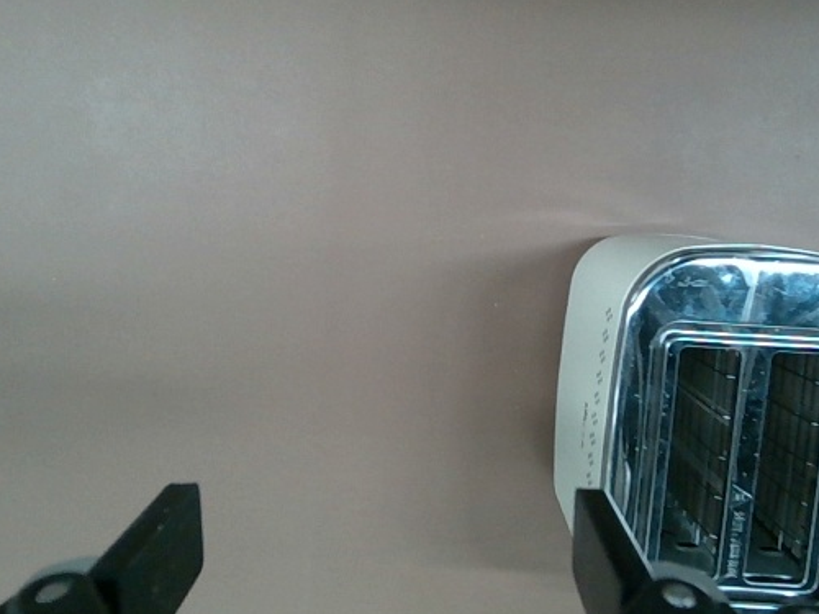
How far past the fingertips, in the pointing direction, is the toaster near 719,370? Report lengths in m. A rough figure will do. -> 0.21 m
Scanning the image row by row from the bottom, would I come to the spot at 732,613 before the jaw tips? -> yes
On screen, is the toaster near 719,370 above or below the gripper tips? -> above
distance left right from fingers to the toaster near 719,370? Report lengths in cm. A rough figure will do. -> 18 cm to the right
